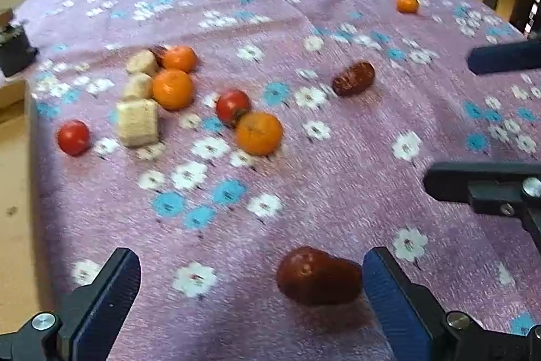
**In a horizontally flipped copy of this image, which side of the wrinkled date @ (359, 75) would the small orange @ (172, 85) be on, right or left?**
Right

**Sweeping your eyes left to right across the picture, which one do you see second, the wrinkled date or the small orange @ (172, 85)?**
The wrinkled date

